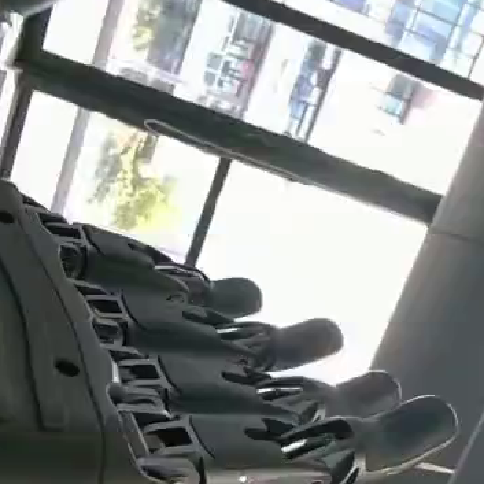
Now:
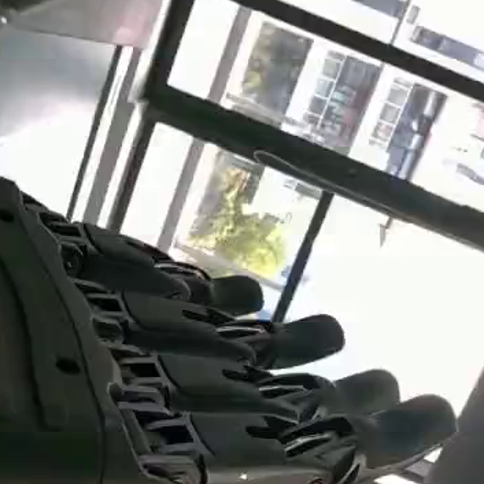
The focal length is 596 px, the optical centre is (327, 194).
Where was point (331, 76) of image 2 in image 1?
[226, 29]
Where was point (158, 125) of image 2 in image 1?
[36, 93]
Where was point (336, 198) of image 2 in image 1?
[235, 162]
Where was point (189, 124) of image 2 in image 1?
[72, 92]
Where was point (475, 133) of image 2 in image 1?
[373, 85]
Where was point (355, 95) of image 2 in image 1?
[253, 48]
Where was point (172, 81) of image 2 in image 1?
[48, 46]
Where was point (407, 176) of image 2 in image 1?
[308, 130]
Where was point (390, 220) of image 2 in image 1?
[291, 181]
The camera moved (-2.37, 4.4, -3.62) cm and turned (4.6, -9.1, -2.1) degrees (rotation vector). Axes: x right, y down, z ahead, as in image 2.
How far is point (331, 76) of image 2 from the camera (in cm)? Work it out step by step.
Match in image 1: (226, 29)
Lens distortion: small
Without the rotation = (226, 29) rotated by (-4.6, 9.1, 2.1) degrees = (328, 80)
Shift in y = 80 − 76 = 4 px, too small to triangulate
Estimated depth ≈ 298.0 cm
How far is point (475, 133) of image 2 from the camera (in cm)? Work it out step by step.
Match in image 1: (373, 85)
Lens distortion: small
Without the rotation = (373, 85) rotated by (-4.6, 9.1, 2.1) degrees = (472, 135)
Shift in x = 472 − 475 = -3 px, too small to triangulate
Estimated depth ≈ 293.0 cm
